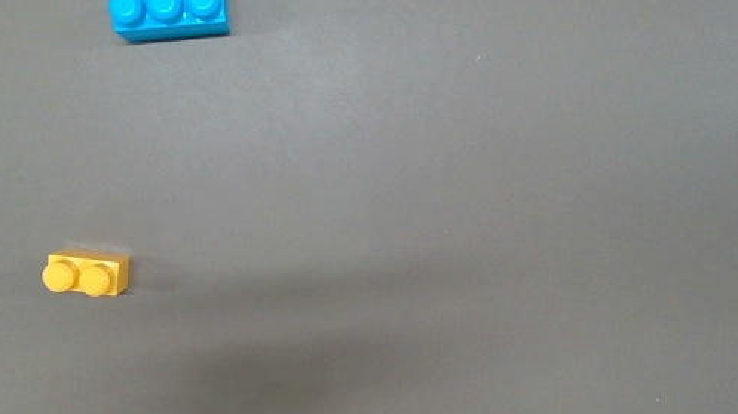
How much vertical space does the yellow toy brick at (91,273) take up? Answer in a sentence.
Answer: It stands 0.051 m high.
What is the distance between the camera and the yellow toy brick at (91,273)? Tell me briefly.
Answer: 0.493 m, roughly.
